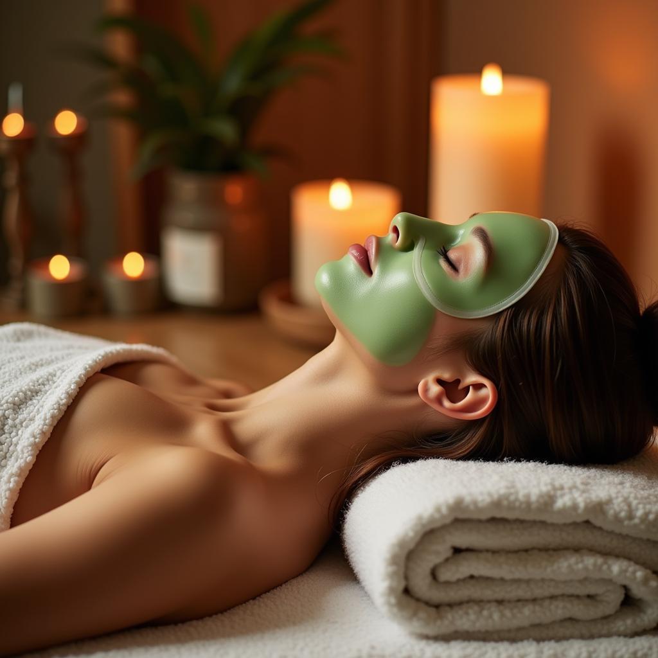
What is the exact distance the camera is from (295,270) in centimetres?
148

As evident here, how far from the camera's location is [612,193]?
1.31m

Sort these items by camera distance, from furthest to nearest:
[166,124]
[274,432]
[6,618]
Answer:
[166,124] > [274,432] > [6,618]

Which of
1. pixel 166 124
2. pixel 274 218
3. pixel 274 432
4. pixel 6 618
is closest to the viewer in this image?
pixel 6 618

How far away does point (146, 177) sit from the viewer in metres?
1.81

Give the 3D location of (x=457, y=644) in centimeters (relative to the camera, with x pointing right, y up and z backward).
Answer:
(10, -24, -68)

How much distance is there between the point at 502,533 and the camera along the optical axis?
27.2 inches

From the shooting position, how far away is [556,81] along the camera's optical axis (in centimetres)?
143

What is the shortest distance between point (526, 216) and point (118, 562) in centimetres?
48

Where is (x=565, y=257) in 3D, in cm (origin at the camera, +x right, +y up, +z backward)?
(21, 6, -82)

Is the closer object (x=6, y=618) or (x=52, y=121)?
(x=6, y=618)

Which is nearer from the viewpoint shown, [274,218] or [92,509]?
[92,509]

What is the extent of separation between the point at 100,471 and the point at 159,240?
1131 mm

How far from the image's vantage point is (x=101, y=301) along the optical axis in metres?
1.61

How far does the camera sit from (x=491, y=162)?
1337 millimetres

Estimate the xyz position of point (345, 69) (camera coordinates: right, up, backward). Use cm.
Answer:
(3, 53, -185)

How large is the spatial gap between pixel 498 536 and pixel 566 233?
306 mm

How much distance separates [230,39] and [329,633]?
4.48ft

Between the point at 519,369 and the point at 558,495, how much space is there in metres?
0.14

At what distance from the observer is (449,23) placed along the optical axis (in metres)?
1.71

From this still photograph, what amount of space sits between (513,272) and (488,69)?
0.65m

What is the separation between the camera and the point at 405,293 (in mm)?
829
